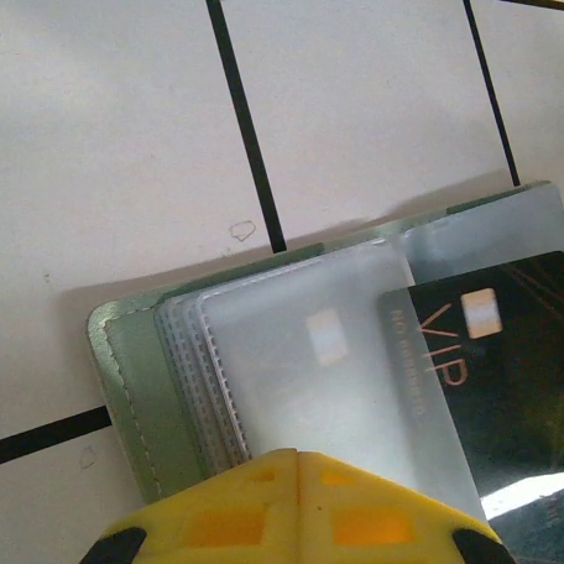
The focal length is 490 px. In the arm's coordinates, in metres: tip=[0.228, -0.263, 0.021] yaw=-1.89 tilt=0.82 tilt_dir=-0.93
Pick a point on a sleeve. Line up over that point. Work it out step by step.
Sleeve: pixel (367, 384)
Going straight down, the gripper lands at: (258, 468)
Error right in the picture ~ 0.020 m
Error up in the picture ~ 0.018 m
Picture right, in the arm's axes = (cos(yaw), sin(yaw)) = (cos(-1.89), sin(-1.89)) = (-0.314, -0.949)
Picture up, in the arm's axes = (-sin(yaw), cos(yaw)) = (0.949, -0.314)
Move = error right * picture right + error up * picture up = 0.020 * (-0.314, -0.949) + 0.018 * (0.949, -0.314) = (0.011, -0.025) m
Goal = tip + move = (0.228, -0.263) + (0.011, -0.025) = (0.239, -0.288) m
Length of the move = sqrt(0.011**2 + (-0.025)**2) = 0.027 m
Lined up already (within 0.02 m)? 0.027 >= 0.02, so no
